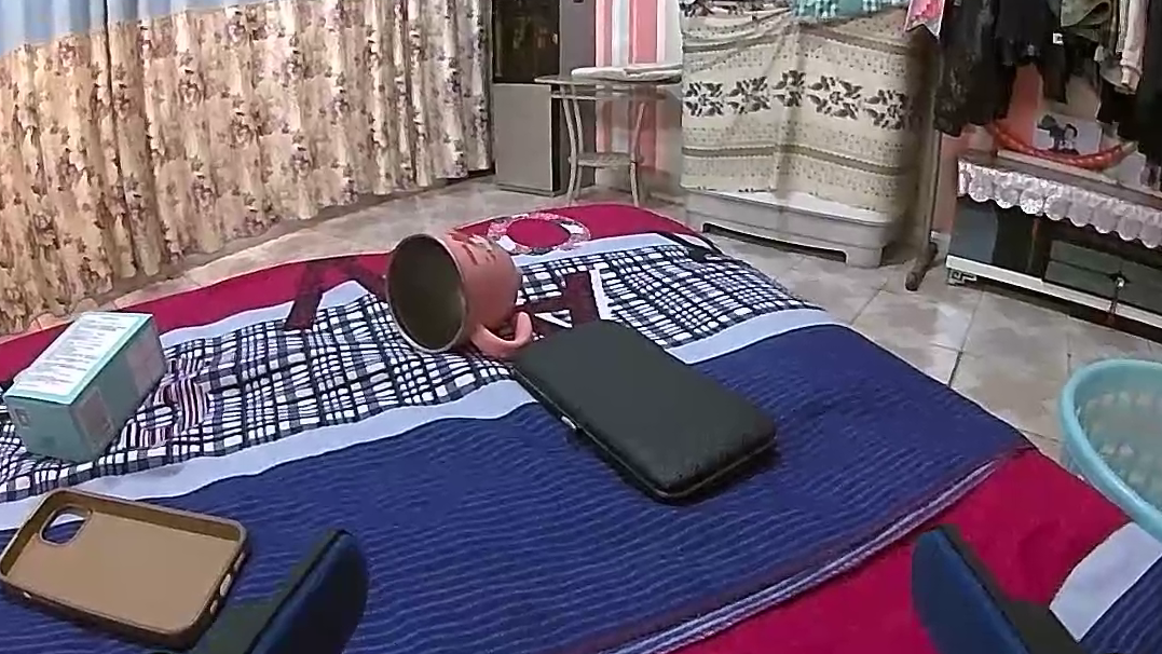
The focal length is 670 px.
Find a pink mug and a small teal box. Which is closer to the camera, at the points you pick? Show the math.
Pink mug: pixel (452, 286), depth: about 40.7 cm
Small teal box: pixel (74, 397), depth: about 28.4 cm
Compare the depths: 28.4 < 40.7
Closer to the camera: small teal box
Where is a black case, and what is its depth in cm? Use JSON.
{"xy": [668, 426], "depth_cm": 33.8}
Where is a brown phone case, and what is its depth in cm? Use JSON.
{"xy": [140, 568], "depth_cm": 23.9}
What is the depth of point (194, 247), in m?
2.103
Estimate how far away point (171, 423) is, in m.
0.342
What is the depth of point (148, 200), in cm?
187.2
